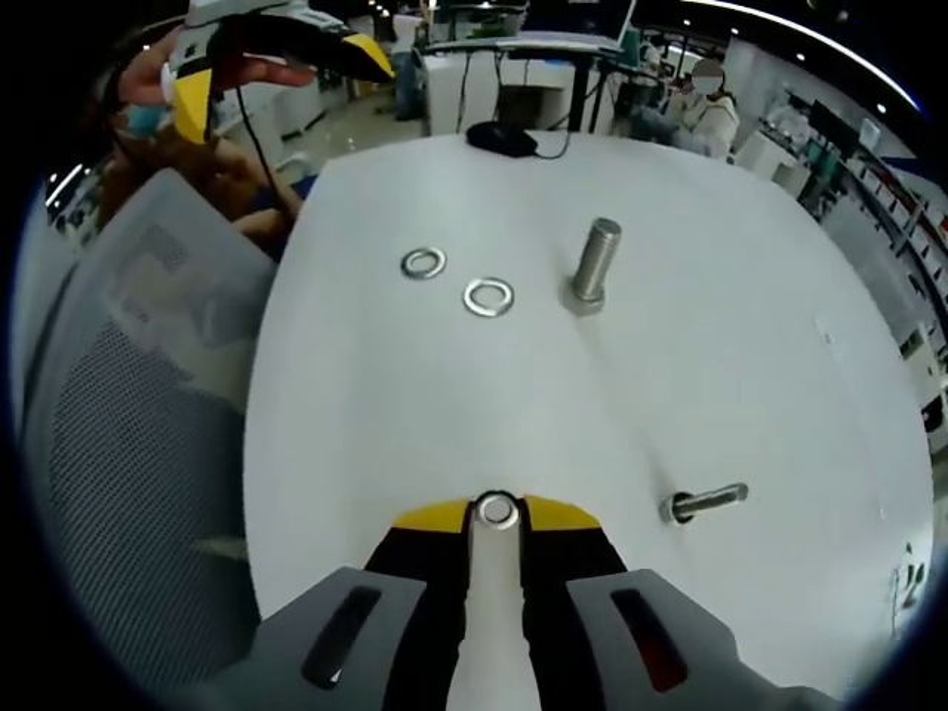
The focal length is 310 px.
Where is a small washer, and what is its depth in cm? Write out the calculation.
Location: (489, 282)
Edges: (464, 296), (513, 296)
Apparent size = 513 - 464 = 49 px
Physical size ≈ 3.5 cm
Distance = focal length × physical size / apparent size = 310 × 3.5 / 49 = 22.1 cm
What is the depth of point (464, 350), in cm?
19.7
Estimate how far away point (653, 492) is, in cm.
15.0
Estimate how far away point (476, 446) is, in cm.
16.6
